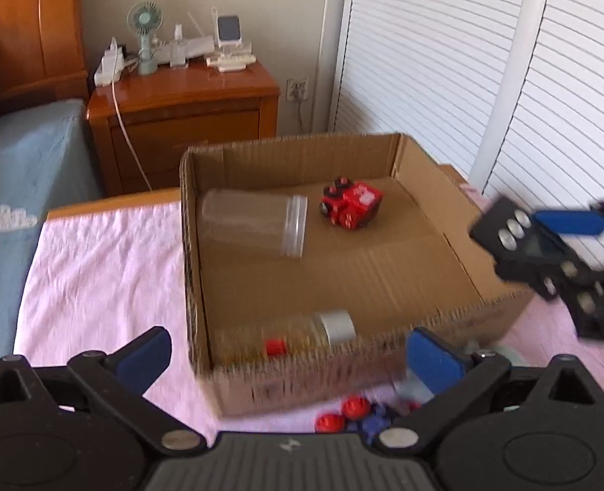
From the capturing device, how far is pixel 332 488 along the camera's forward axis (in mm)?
49

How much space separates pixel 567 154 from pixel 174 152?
2.833 ft

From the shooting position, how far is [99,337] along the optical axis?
10.62 inches

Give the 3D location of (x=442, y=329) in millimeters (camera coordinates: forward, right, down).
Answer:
(222, 91, 54)

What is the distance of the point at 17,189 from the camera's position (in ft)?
1.738

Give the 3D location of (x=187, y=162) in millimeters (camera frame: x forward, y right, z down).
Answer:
(339, -110, -79)

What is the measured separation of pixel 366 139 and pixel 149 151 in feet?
2.119

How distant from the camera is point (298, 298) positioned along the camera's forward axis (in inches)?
11.89

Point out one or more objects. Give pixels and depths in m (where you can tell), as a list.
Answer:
- silver-capped bottle [323, 329]: 0.238 m
- clear plastic jar [254, 226]
- pink cloth [105, 266]: 0.324 m
- red toy truck [350, 204]: 0.360 m
- timer [512, 234]: 0.194 m

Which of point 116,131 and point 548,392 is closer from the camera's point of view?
point 548,392

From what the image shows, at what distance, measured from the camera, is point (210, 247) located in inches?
13.21

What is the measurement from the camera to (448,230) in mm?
358

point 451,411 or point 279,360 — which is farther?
point 279,360

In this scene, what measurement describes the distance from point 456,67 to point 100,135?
0.847 meters

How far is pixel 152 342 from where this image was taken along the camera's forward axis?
0.387 feet

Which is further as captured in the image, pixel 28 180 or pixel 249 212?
pixel 28 180

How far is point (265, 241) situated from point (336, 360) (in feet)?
0.473

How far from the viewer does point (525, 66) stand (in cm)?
50.8
